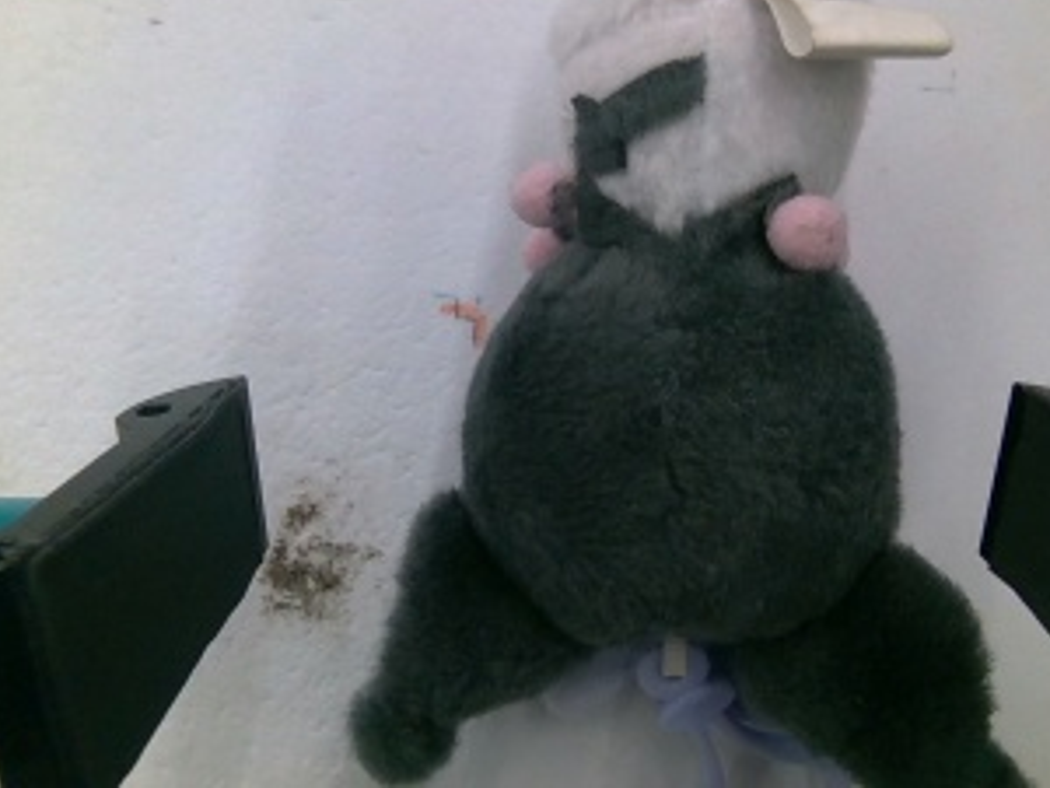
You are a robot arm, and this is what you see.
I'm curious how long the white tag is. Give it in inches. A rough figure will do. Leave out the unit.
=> 1
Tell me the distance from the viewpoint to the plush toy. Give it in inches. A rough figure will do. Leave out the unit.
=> 4
